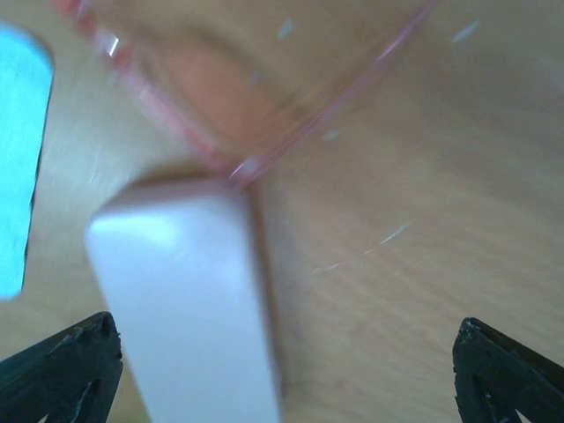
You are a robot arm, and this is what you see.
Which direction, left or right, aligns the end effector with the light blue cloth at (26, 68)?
Left
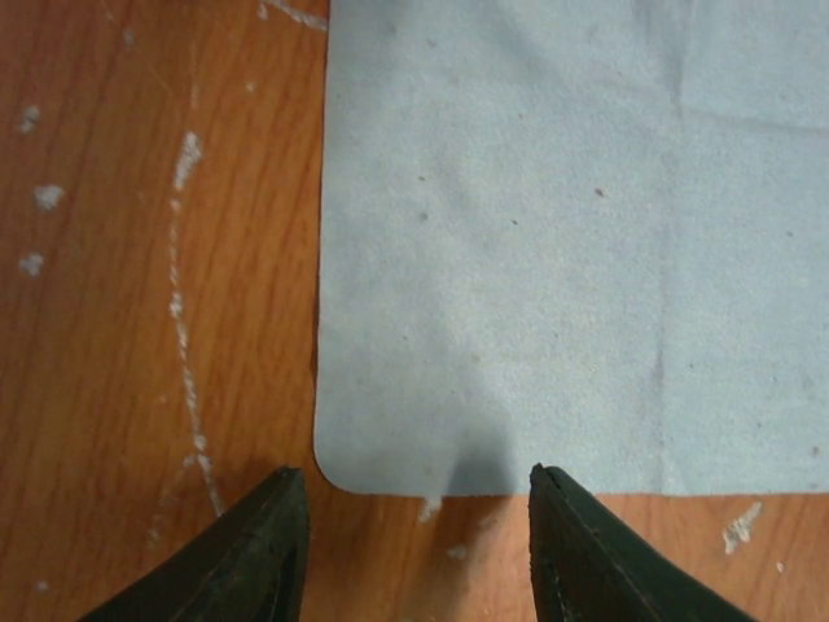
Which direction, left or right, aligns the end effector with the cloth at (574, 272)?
Right
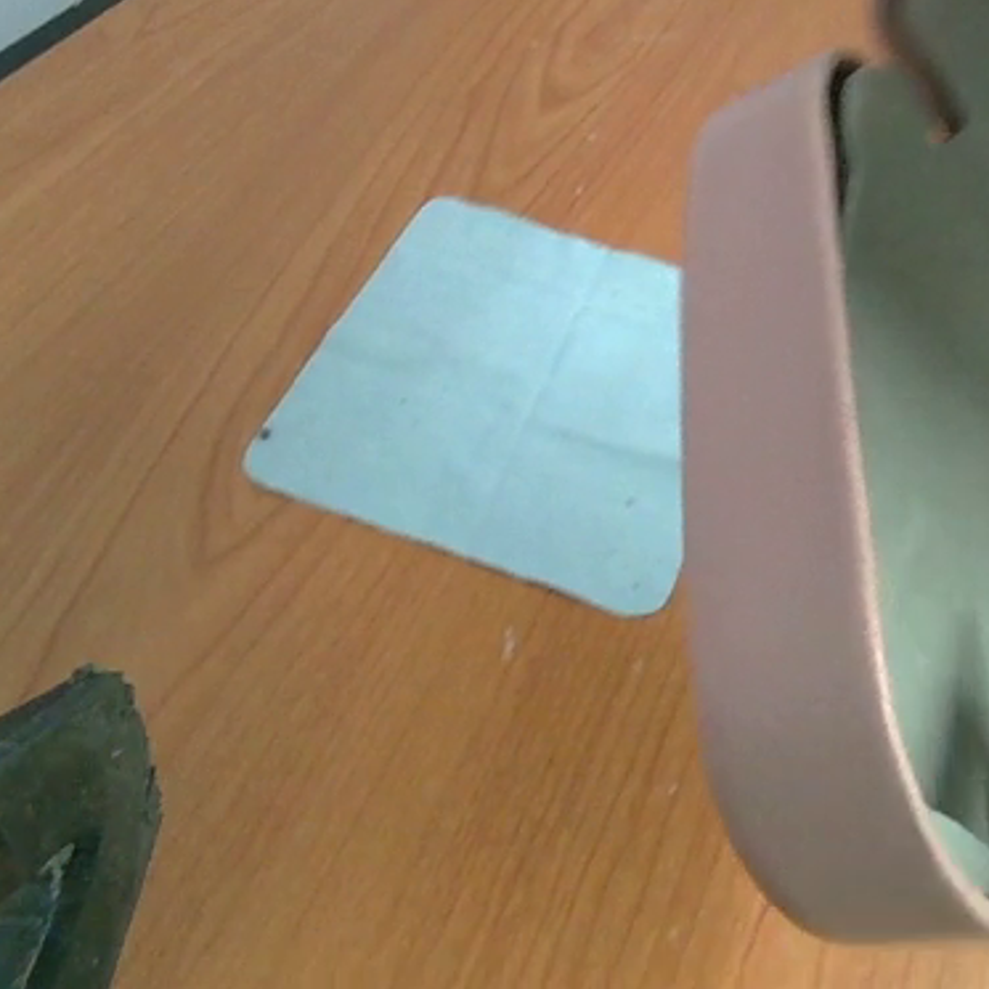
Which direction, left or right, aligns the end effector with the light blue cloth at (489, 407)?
Left
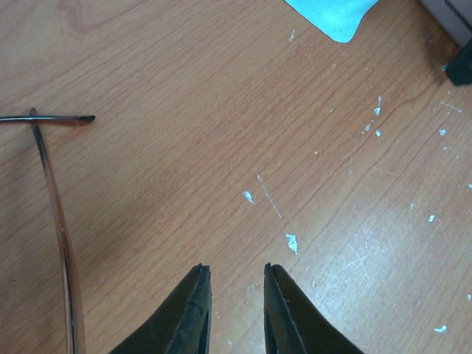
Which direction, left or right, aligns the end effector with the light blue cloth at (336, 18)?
Right
